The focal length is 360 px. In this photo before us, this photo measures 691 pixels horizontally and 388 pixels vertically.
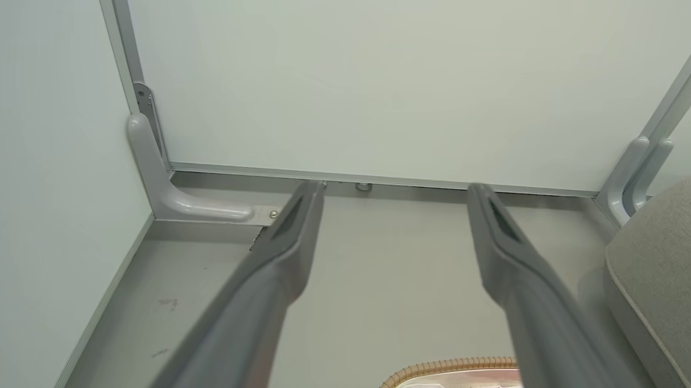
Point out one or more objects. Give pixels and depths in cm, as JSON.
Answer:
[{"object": "basket", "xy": [428, 367], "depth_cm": 38.5}]

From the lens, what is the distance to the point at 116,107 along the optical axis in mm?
472

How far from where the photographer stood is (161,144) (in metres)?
0.67

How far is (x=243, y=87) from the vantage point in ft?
1.99

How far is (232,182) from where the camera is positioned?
0.80 meters

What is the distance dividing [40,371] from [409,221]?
0.59m

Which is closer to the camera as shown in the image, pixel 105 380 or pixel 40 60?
pixel 40 60

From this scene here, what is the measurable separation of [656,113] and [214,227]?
0.91 meters

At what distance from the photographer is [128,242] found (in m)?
0.54

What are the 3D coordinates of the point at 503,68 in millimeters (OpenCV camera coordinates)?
(274, -220, 584)

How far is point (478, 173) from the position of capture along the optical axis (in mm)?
736

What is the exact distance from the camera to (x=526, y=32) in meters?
0.54

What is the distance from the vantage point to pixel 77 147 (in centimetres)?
40.6

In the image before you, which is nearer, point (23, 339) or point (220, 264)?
point (23, 339)

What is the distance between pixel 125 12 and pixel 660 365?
91.6 cm

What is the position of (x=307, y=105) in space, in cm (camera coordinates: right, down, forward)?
(-6.4, -15.6, 63.0)

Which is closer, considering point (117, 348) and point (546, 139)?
point (117, 348)

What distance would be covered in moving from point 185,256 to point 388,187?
1.444 feet
